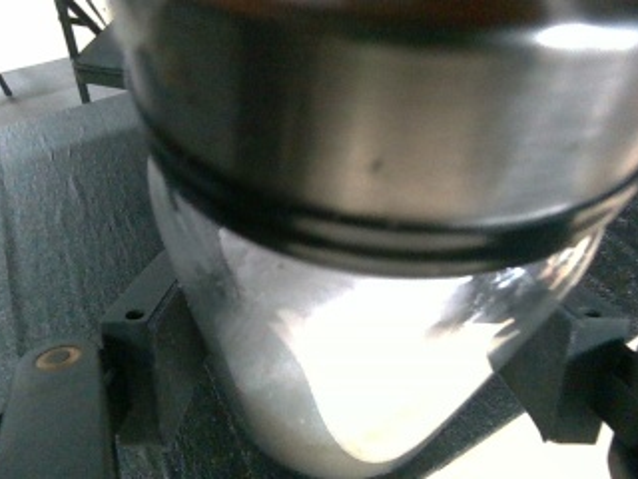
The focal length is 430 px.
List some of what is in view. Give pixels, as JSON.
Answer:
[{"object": "steel lid", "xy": [395, 120]}]

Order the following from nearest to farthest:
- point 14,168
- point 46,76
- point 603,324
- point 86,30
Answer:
1. point 603,324
2. point 14,168
3. point 86,30
4. point 46,76

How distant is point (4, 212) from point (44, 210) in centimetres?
1.4

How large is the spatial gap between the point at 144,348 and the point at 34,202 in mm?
112

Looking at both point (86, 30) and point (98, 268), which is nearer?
point (98, 268)

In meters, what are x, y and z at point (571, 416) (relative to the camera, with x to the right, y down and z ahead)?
(0.043, 0.030, 0.076)

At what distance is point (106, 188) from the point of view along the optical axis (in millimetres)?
154

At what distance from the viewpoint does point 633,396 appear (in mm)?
66

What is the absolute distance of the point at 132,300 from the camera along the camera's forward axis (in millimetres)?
74

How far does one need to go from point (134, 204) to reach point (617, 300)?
0.160 metres

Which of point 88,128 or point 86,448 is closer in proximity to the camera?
point 86,448

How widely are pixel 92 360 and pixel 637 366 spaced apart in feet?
0.264

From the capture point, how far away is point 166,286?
3.08 inches

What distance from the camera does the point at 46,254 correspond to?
13.5cm

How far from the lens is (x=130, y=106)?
7.24 inches

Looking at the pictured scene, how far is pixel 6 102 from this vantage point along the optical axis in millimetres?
1667

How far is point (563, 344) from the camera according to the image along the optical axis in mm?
74

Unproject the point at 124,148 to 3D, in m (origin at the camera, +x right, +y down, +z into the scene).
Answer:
(-0.077, -0.036, 0.167)
